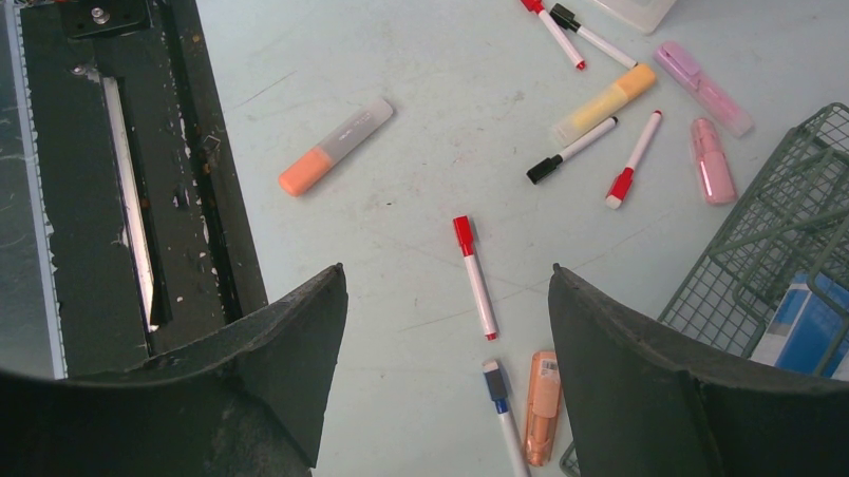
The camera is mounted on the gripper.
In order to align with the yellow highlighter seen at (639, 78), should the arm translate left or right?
right

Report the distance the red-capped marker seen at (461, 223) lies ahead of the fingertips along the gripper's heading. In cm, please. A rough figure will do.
16cm

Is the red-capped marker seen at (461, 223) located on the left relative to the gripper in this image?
nope

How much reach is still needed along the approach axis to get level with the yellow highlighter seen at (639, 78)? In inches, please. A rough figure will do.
12in

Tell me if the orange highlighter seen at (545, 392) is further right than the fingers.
yep

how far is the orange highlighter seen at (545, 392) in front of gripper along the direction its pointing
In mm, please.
40mm

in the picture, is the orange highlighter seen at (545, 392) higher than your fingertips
nope

